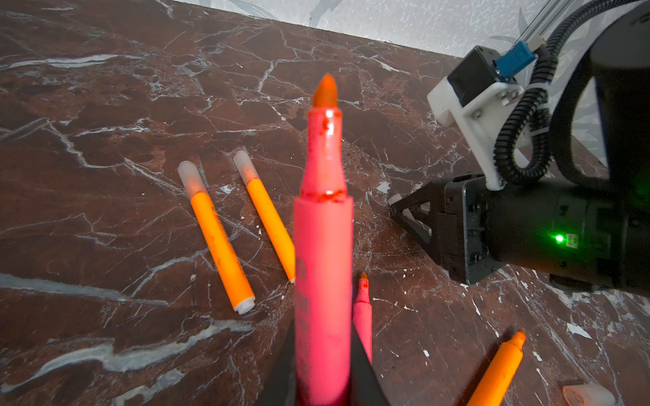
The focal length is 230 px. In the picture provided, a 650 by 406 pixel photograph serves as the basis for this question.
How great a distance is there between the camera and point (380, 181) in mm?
278

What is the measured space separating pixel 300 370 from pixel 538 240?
0.151 meters

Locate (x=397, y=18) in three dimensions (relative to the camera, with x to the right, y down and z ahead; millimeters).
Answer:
(164, -393, 518)

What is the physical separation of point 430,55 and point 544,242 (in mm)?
552

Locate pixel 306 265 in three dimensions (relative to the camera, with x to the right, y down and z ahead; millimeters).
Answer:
(-4, 14, 55)

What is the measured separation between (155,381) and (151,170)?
15.6 centimetres

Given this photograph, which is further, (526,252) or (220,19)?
(220,19)

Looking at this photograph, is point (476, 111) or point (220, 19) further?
point (220, 19)

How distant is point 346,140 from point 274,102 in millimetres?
106

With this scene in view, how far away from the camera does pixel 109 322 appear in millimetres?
145

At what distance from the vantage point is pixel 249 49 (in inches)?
13.87

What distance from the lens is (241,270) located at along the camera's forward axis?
0.173 m

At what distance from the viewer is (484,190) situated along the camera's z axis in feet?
0.521

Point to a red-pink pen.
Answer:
[323, 246]

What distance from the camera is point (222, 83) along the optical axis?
0.965 ft

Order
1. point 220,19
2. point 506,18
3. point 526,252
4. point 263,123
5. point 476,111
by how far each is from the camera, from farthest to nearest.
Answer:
point 506,18 → point 220,19 → point 263,123 → point 476,111 → point 526,252

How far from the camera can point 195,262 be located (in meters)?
0.177

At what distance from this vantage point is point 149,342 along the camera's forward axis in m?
0.146
